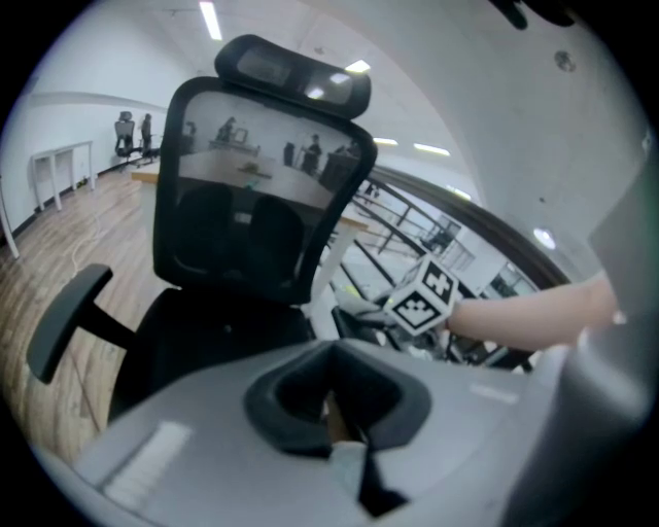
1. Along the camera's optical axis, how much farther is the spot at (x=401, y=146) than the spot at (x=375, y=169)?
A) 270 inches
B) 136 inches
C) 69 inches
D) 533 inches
B
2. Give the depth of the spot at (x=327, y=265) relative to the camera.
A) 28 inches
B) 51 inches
A
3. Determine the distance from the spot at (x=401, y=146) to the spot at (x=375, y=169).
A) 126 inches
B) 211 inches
B
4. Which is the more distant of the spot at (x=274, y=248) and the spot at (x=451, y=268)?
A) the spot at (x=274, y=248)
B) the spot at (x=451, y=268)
B
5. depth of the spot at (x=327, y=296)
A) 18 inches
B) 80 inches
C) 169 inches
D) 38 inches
D
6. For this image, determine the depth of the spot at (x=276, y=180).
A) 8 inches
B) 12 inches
B
